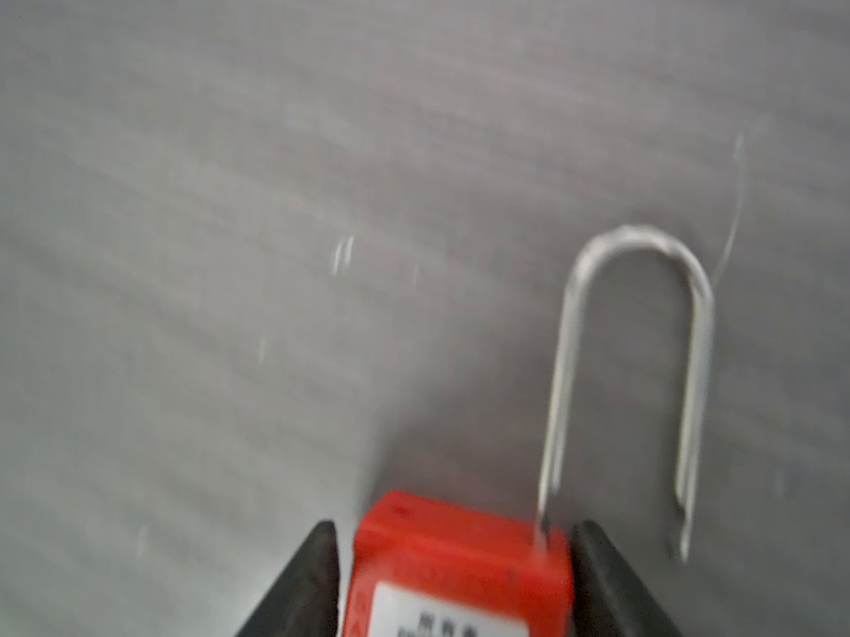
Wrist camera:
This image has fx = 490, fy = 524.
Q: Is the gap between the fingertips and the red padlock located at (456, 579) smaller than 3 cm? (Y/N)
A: Y
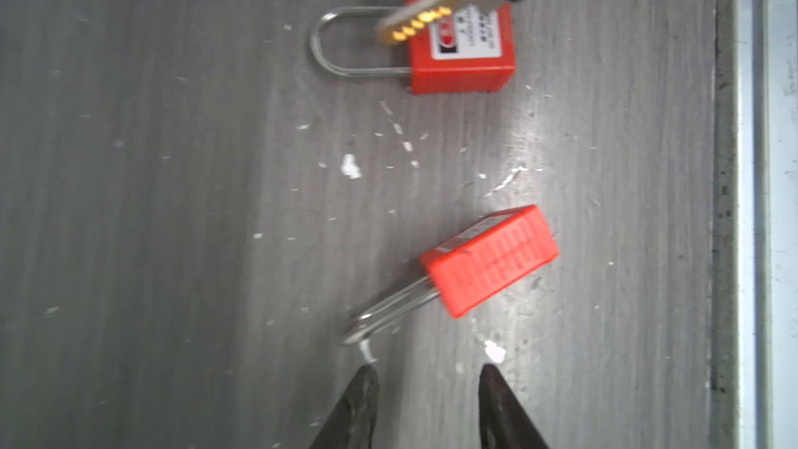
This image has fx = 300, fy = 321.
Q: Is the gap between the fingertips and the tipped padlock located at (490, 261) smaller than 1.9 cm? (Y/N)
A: N
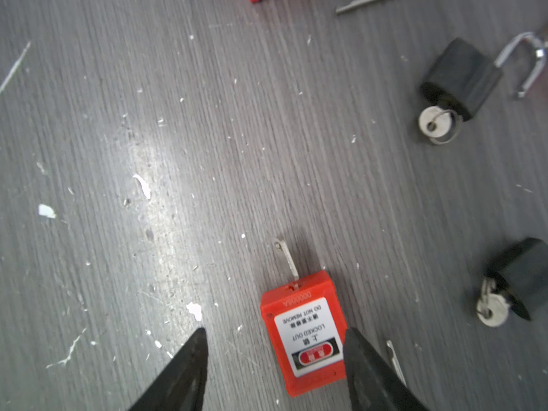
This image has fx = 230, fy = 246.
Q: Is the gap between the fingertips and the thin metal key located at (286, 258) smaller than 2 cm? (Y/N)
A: N
